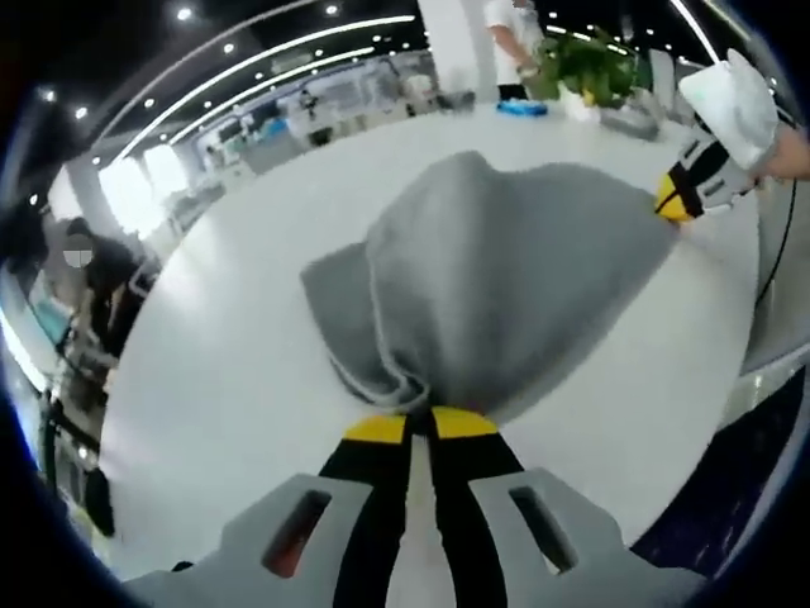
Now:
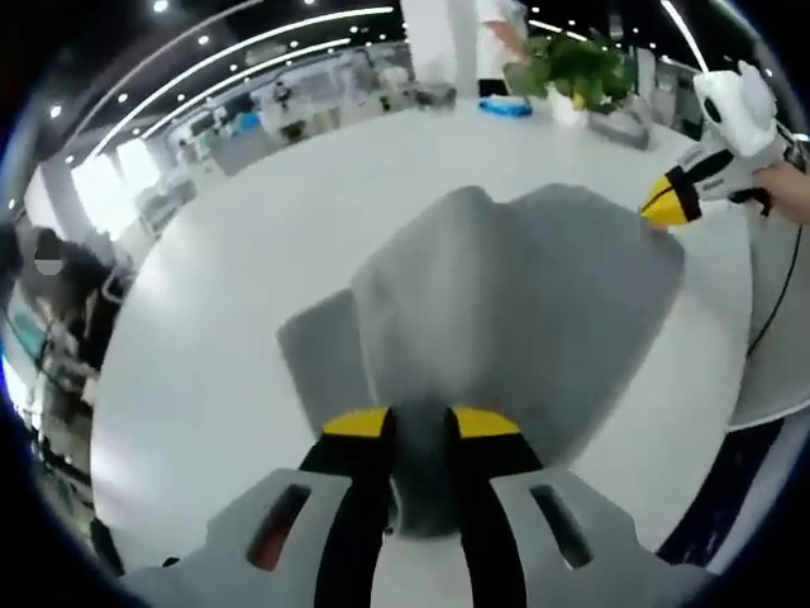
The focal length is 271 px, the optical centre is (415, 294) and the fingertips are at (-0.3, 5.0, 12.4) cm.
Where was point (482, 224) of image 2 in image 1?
[480, 185]
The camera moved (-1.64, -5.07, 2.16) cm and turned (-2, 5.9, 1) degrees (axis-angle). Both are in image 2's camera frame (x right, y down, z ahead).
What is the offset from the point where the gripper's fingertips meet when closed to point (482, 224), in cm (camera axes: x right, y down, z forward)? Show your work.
Same point in image 1: (480, 185)
Lens distortion: too large to triangulate
Estimated depth ≈ 17.1 cm
Right of the camera ≈ 4.5 cm
Down from the camera ≈ -4.6 cm
From the fingertips = (right, down, depth) - fingertips = (4.5, -4.6, 17.1) - (-0.3, 5.0, 12.4) = (4.8, -9.6, 4.7) cm
Between the fingers? no
